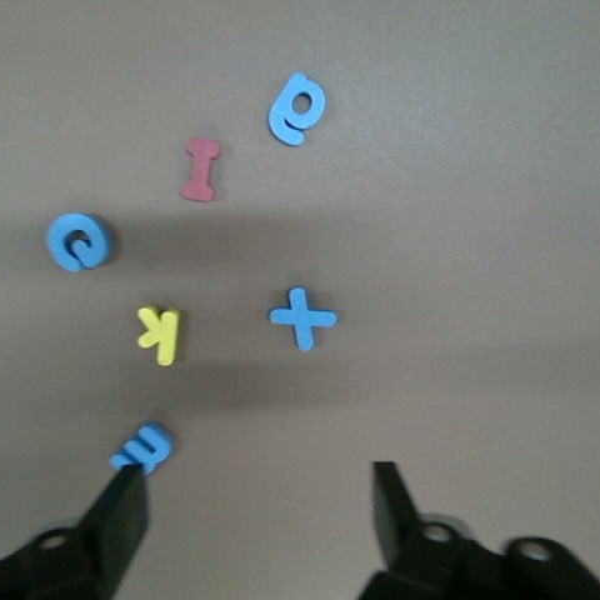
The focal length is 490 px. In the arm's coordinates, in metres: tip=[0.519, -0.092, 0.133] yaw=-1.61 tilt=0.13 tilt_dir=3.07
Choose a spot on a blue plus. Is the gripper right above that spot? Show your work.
Blue plus: at (303, 318)
Where the gripper would land: (272, 347)
Offset right in the picture ≈ 0.019 m
Offset up in the picture ≈ 0.021 m
Picture right, in the arm's axes = (cos(yaw), sin(yaw)) = (cos(-1.61), sin(-1.61)) = (-0.039, -0.999)
Picture up, in the arm's axes = (-sin(yaw), cos(yaw)) = (0.999, -0.039)
Move = offset right × picture right + offset up × picture up = 0.019 × (-0.039, -0.999) + 0.021 × (0.999, -0.039) = (0.020, -0.020) m
Goal = tip + move = (0.519, -0.092) + (0.020, -0.020) = (0.539, -0.112) m
Distance to move = √(0.020² + (-0.020)²) = 0.028 m
Lined up (within 0.02 m)? 0.028 ≥ 0.02, so no
